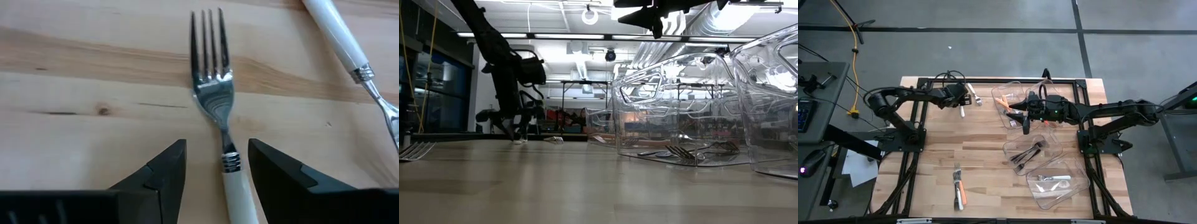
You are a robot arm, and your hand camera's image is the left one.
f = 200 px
Are my fingertips within 4 cm of the white-handled fork at pixel (x=219, y=112)?
1) Yes
2) No
Answer:
1
